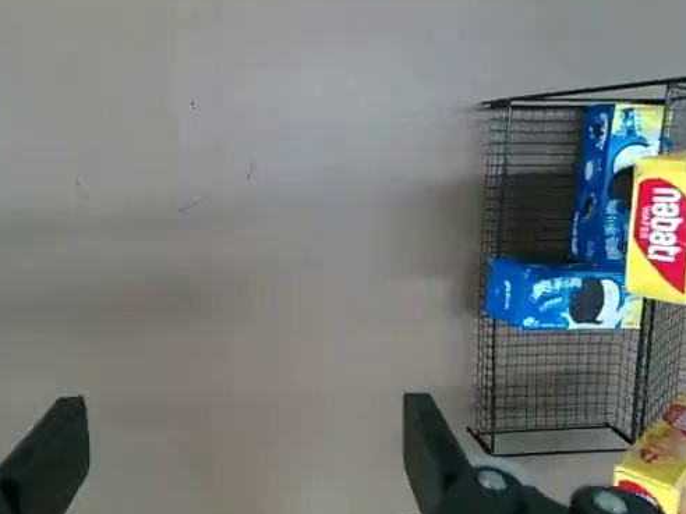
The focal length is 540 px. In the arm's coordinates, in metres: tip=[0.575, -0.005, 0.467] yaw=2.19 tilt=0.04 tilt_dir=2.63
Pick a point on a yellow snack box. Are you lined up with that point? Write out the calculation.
Yellow snack box: pixel (676, 224)
Spot straight below the gripper: (259, 218)
Offset right in the image ≈ 0.267 m
Offset up in the image ≈ 0.026 m
Image right, in the arm's axes = (cos(yaw), sin(yaw)) = (cos(2.19), sin(2.19)) = (-0.580, 0.814)
Image up, in the arm's axes = (-sin(yaw), cos(yaw)) = (-0.814, -0.580)
Move = offset right · image right + offset up · image up = 0.267 · (-0.580, 0.814) + 0.026 · (-0.814, -0.580) = (-0.176, 0.202) m
Goal = tip + move = (0.575, -0.005) + (-0.176, 0.202) = (0.399, 0.197) m
Length of the move = √((-0.176)² + 0.202²) = 0.268 m
Lined up (within 0.02 m)? 0.268 ≥ 0.02, so no
